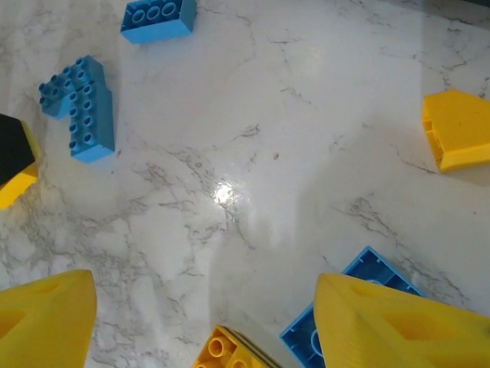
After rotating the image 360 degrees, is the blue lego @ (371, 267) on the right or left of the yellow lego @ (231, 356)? right
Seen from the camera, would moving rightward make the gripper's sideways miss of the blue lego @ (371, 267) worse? no
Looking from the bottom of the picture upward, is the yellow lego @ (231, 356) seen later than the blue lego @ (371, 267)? no
